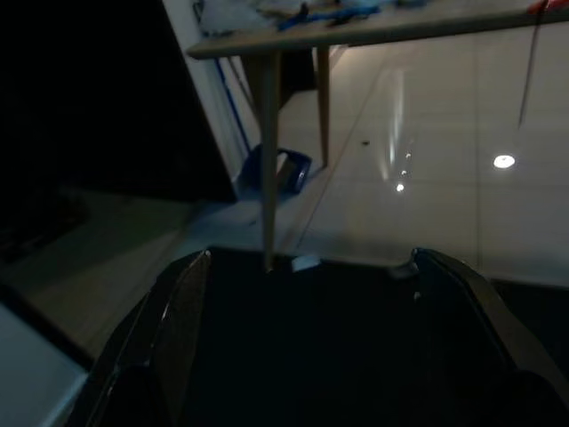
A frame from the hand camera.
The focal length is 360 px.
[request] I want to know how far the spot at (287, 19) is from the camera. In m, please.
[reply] About 0.773 m.
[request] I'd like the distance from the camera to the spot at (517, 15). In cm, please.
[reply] About 52.9 cm.
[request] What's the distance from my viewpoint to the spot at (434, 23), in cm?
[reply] About 57.0 cm.
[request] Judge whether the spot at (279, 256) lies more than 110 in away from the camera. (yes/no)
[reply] No.
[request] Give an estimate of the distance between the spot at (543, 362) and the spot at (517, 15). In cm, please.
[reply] About 63.0 cm.
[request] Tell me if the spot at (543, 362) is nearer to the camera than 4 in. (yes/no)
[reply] Yes.
